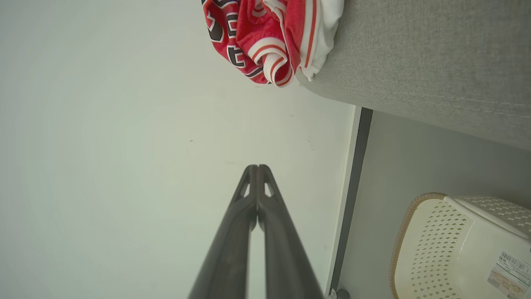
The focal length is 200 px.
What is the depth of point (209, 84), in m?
0.56
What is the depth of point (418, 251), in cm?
42.1
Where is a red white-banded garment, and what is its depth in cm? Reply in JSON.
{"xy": [268, 33], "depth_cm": 20.4}
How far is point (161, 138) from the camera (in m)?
0.61
